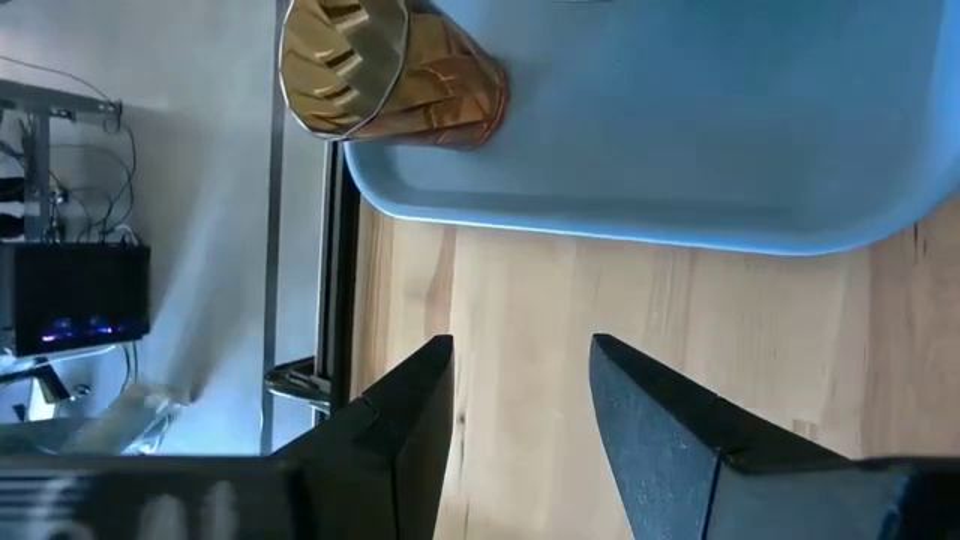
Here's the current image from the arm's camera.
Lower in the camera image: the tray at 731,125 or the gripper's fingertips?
the gripper's fingertips
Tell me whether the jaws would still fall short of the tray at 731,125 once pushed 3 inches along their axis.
yes
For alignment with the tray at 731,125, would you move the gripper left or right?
right
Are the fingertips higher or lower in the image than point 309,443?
higher
